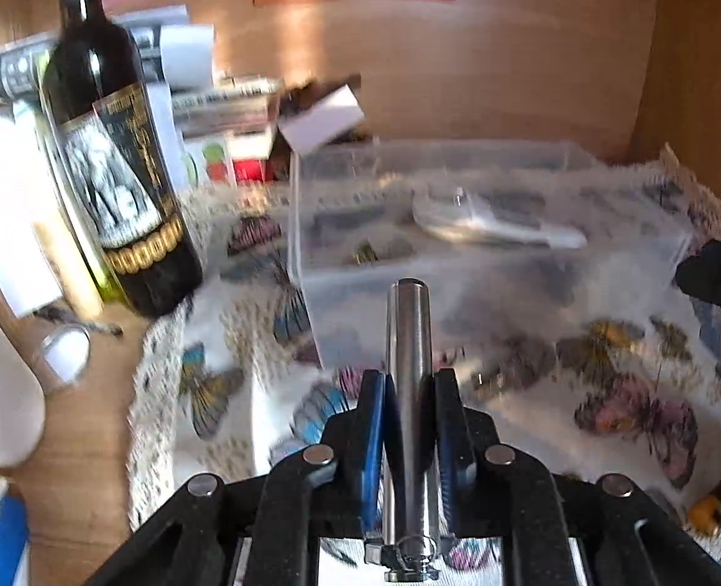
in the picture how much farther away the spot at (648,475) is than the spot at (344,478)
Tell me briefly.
My estimate is 6.5 cm.
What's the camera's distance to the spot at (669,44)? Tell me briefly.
That's 30.2 cm.
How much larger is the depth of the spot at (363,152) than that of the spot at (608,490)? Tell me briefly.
23.3 cm more distance.
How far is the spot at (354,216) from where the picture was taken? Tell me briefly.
The spot at (354,216) sits about 33.2 cm away.
